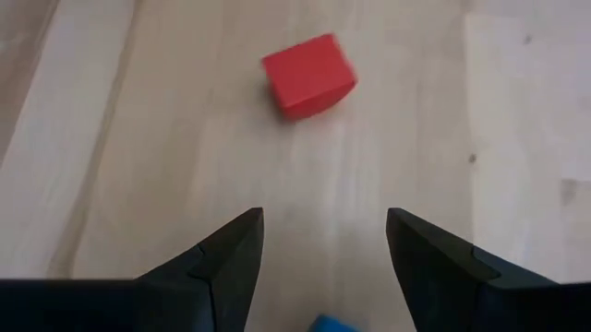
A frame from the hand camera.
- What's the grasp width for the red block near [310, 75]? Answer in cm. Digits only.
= 3.8
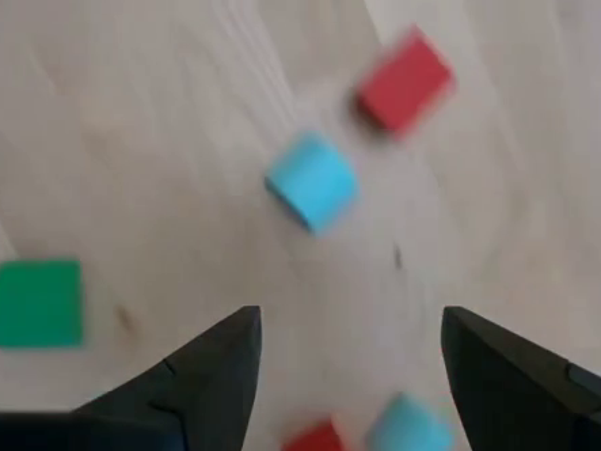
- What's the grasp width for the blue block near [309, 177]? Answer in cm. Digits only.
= 3.6
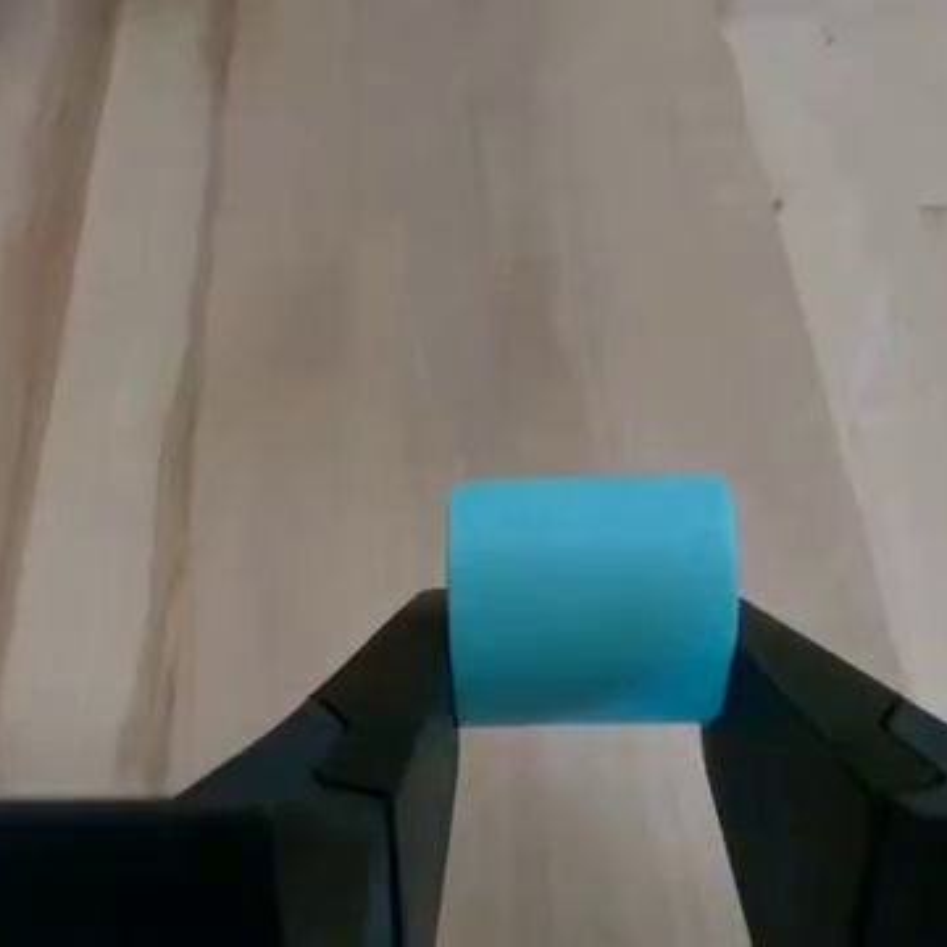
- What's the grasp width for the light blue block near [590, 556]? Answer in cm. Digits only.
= 2.9
